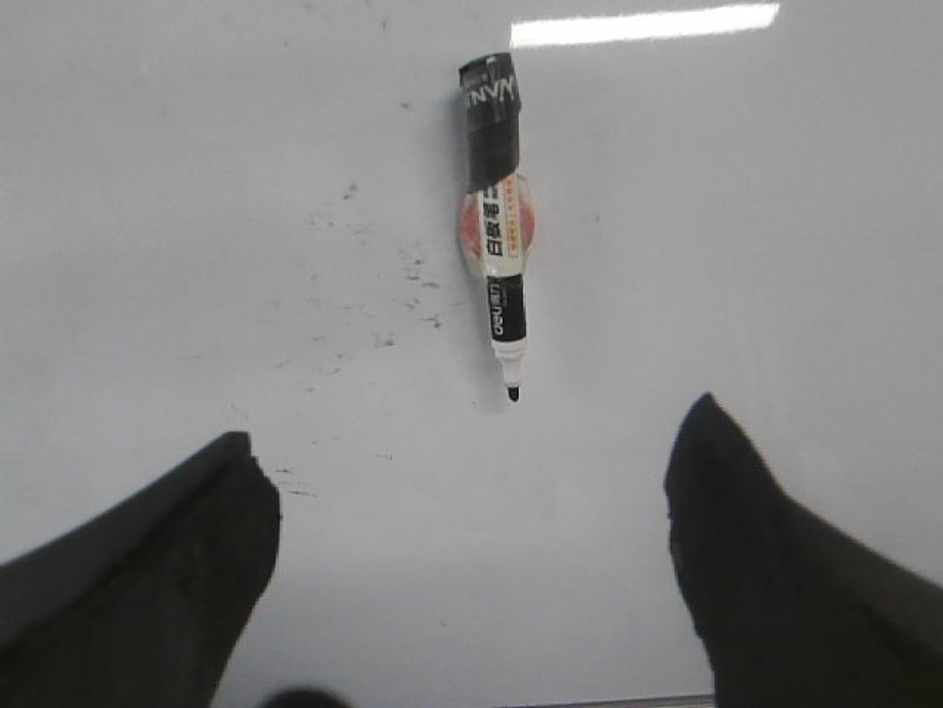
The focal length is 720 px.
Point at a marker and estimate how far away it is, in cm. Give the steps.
Pixel: (495, 227)
Edge pixels: (497, 53), (497, 357)
Apparent size = 357 − 53 = 304 px
True size ≈ 11.5 cm
Distance = focal length × true size ÷ apparent size = 720 × 11.5 ÷ 304 = 27.2 cm
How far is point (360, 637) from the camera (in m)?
0.369
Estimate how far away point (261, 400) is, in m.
0.324
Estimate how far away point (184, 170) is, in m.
0.288
